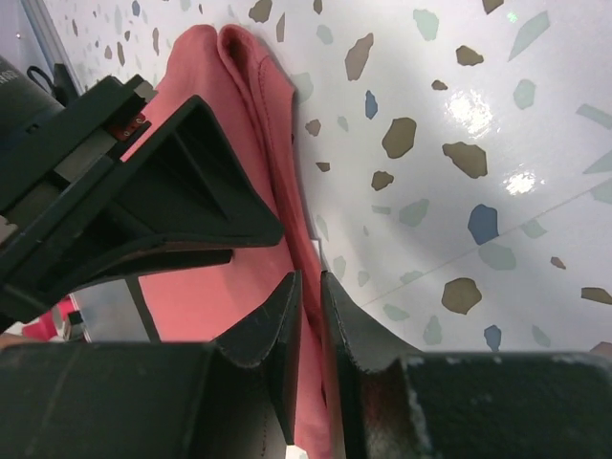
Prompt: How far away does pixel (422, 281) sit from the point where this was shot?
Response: 0.168m

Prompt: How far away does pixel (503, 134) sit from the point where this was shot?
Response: 0.130m

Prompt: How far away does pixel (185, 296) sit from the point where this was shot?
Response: 0.282m

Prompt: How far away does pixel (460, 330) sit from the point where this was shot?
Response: 0.160m

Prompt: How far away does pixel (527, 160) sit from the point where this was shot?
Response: 0.126m

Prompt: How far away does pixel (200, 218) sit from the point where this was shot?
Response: 0.158m

